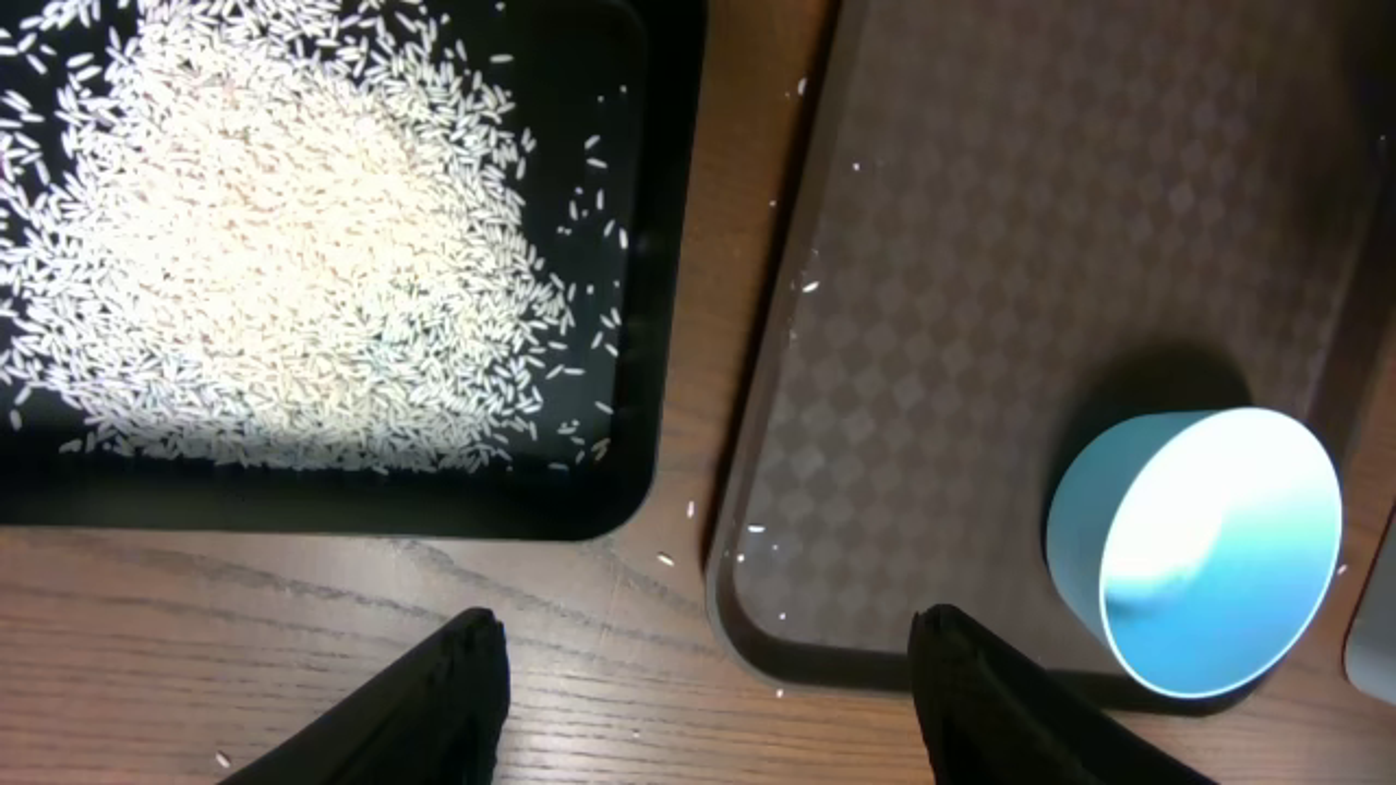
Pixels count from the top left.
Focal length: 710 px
<question>To get to the pale whitish cup, does the brown tray near (1082, 232) need to travel up or down in the frame?</question>
<answer>down</answer>
<question>Is the pale whitish cup too wide to go between the gripper's fingers at their full opening of 5.9 in?</question>
<answer>Nope.</answer>
<question>Pretend the robot grabs the pale whitish cup and brings it to the black tray near (590, 46). Does the gripper carry it left or right in the frame?</question>
<answer>left</answer>
<question>in the photo, does the pale whitish cup have to go down or up to get to the black tray near (590, 46)?</question>
<answer>up</answer>
